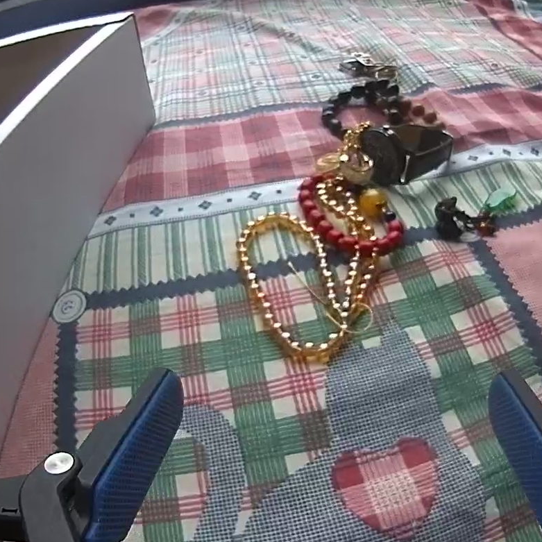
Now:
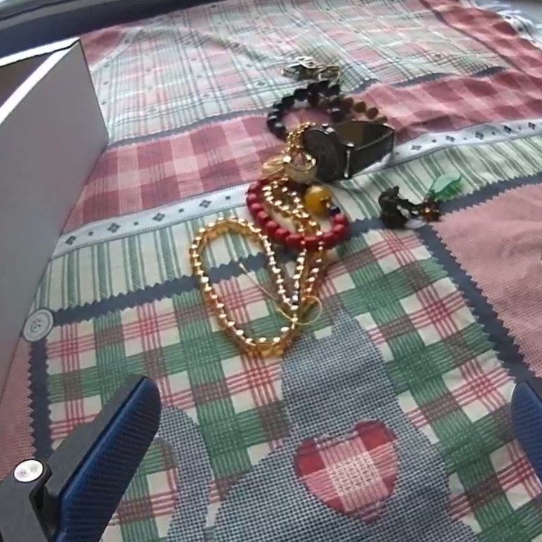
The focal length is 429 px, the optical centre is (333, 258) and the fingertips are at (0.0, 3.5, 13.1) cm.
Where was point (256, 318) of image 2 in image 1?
[303, 321]
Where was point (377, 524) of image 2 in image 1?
out of view
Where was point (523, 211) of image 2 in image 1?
out of view
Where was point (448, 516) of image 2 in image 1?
[481, 540]
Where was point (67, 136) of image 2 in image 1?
[112, 113]
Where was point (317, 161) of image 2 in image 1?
[374, 163]
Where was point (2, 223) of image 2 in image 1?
[40, 197]
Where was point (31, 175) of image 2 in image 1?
[74, 150]
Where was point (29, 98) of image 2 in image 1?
[78, 69]
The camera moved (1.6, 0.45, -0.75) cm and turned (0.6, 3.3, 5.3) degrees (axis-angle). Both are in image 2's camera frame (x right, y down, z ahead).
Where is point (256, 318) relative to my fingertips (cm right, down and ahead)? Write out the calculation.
Same point in image 1: (303, 321)
Lens distortion: small
With the camera's turn undone = (303, 321) rotated by (-0.6, -3.3, -5.3) degrees = (284, 330)
Disparity in x = 284 - 256 = 28 px
Pixels from centre = 284 - 333 = -49 px
Depth = (focal length · move right - pixels from centre · move ahead) / disparity = (429 · 1.6 - (-49) · (-0.75)) / 28 = (686.4 - 36.75) / 28 = 649.65 / 28 = 23.2 cm
Right of the camera = (x - centre x) · depth / focal length = (256 - 333) · 23.2 / 429 = -4.2 cm
Down from the camera = (y - centre y) · depth / focal length = (318 - 258) · 23.2 / 429 = 3.2 cm
From the fingertips = (right, down, depth) - fingertips = (-4.2, 3.2, 23.2) - (0.0, 3.5, 13.1) = (-4.2, -0.3, 10.1) cm
Would the fingertips close on that exact spot? no
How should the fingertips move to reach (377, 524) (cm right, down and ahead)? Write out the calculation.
Same point in image 1: out of view, so can't triangulate
Depth by eye ≈ 15.5 cm
Right of the camera ≈ 1.8 cm
Down from the camera ≈ 11.2 cm
From the fingertips = (right, down, depth) - fingertips = (1.8, 11.2, 15.5) - (0.0, 3.5, 13.1) = (1.8, 7.7, 2.4) cm
Would the fingertips close on that exact spot? no
